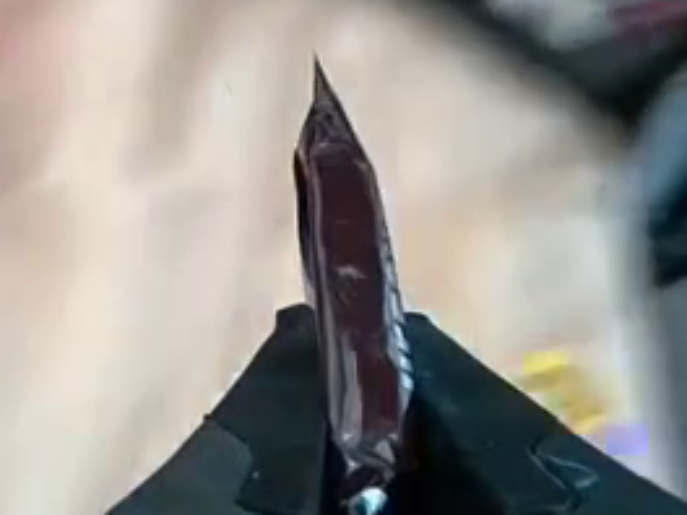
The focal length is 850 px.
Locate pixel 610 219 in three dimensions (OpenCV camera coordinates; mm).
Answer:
(224, -33, 733)

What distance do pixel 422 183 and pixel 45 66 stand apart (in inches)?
10.64

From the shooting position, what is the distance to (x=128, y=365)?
0.386 metres

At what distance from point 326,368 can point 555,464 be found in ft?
0.084

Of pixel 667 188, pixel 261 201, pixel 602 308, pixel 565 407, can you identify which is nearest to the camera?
pixel 261 201

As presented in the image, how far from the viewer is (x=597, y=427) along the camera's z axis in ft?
1.839

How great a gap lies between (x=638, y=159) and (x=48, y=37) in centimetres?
50.8

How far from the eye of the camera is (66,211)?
0.404m

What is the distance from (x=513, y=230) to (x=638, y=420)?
0.158 meters

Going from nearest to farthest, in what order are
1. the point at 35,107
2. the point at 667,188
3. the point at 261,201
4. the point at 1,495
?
the point at 1,495
the point at 35,107
the point at 261,201
the point at 667,188

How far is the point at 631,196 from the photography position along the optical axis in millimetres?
733

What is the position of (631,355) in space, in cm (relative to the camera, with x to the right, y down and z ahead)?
(21.1, 7.1, 64.7)

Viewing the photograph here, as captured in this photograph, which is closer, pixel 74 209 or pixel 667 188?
pixel 74 209

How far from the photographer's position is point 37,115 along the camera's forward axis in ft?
1.379

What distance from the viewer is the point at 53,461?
0.344 meters

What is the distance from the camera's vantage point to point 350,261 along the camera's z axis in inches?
3.69

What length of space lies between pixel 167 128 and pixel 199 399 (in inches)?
6.29

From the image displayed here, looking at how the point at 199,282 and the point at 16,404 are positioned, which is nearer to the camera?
the point at 16,404

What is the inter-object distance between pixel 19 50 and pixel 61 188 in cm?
8.6

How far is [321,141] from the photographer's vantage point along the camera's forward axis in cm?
10.3

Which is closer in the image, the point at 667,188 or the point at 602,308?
the point at 602,308

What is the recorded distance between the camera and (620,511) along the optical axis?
62 millimetres

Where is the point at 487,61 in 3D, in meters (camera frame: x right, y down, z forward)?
(0.125, -0.173, 0.742)
